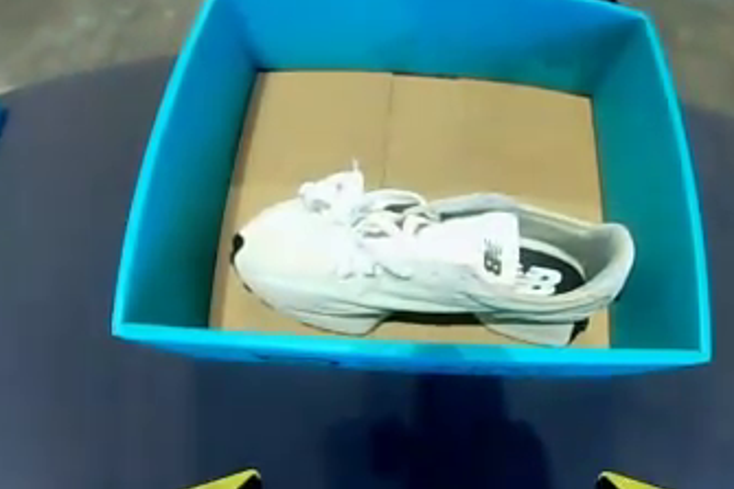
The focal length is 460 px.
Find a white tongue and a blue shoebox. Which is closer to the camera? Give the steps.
White tongue: at (480, 244), depth ≈ 29.1 cm
Blue shoebox: at (432, 25), depth ≈ 35.3 cm
Depths: 29.1 < 35.3
Closer to the camera: white tongue
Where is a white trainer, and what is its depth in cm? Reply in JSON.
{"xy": [345, 255], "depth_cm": 29.9}
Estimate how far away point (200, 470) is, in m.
0.34
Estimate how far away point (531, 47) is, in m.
0.37
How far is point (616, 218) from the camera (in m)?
0.39
